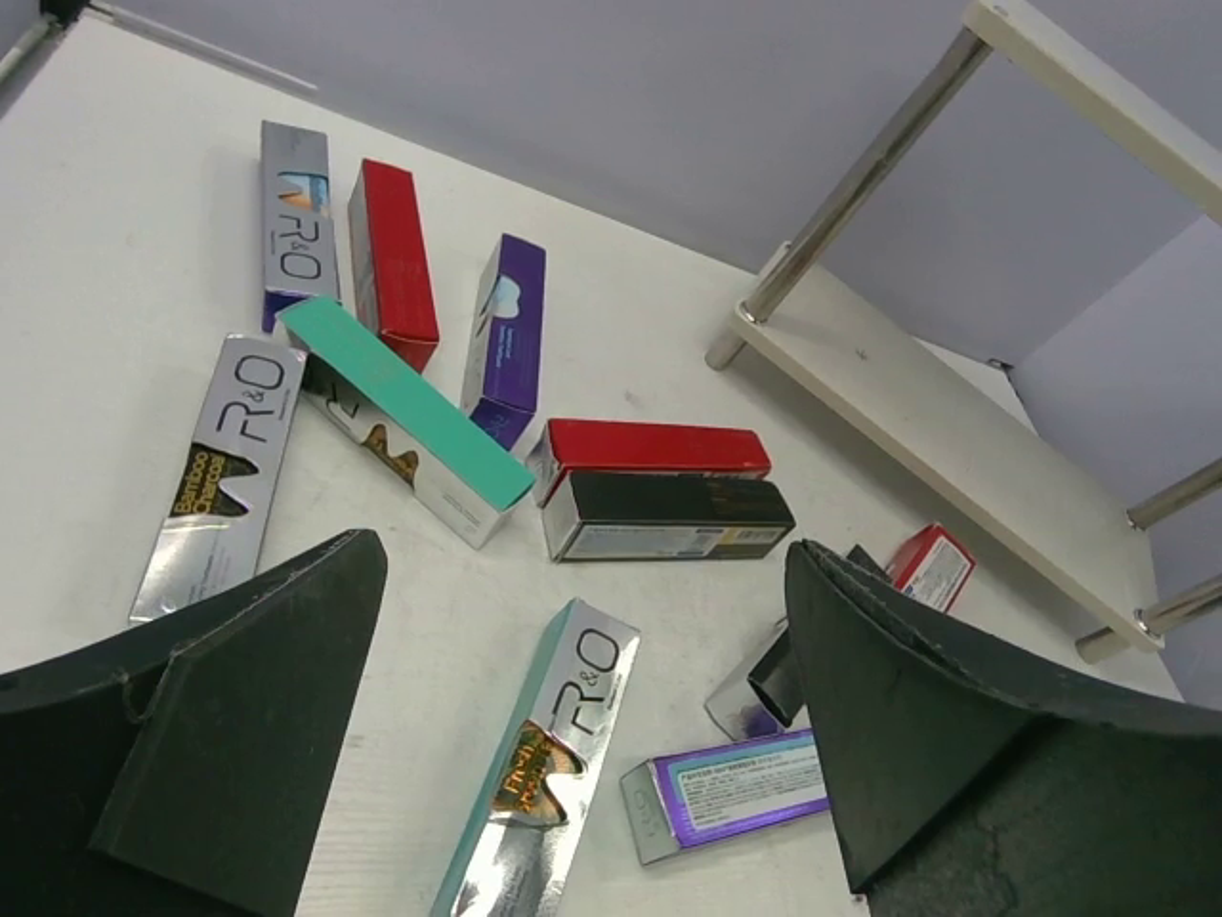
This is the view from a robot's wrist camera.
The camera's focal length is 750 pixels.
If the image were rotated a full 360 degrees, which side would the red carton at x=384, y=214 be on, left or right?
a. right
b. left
b.
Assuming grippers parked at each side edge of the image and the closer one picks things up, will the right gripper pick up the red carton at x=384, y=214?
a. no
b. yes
a.
